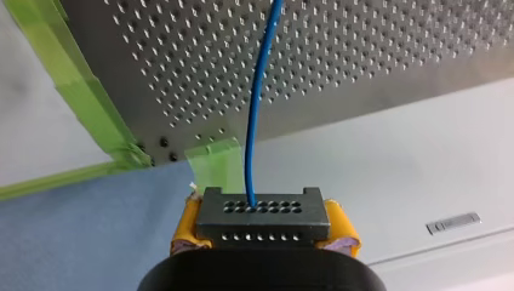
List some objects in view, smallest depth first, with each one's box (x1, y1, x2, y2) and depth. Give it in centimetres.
green tape: [0, 0, 152, 199]; 31.9 cm
perforated metal plate: [63, 0, 514, 162]; 38.4 cm
green tape: [185, 138, 244, 194]; 49.0 cm

